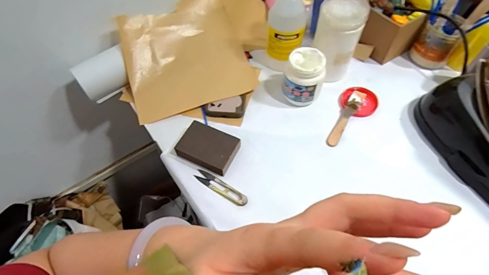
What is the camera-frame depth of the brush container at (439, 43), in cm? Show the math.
Opposite edges: (410, 47), (468, 56)
Real size across the view ≈ 12.5 cm
Apparent size = sqrt((468 - 410)^2 + (56 - 47)^2) = 59 px
Focal length ≈ 290 px
Depth = focal length * real size / apparent size = 290 * 12.5 / 59 = 61.4 cm
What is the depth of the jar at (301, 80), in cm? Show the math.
Opposite edges: (303, 46), (303, 106)
Real size across the view ≈ 11.6 cm
Apparent size = 106 - 46 = 60 px
Depth = focal length * real size / apparent size = 290 * 11.6 / 60 = 56.1 cm
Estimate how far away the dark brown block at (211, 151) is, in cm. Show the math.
Opposite edges: (182, 135), (233, 158)
Real size across the view ≈ 10.0 cm
Apparent size = sqrt((233 - 182)^2 + (158 - 135)^2) = 56 px
Depth = focal length * real size / apparent size = 290 * 10.0 / 56 = 51.8 cm
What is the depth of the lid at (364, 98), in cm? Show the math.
Opposite edges: (338, 102), (378, 102)
Real size across the view ≈ 8.1 cm
Apparent size = 378 - 338 = 40 px
Depth = focal length * real size / apparent size = 290 * 8.1 / 40 = 58.7 cm
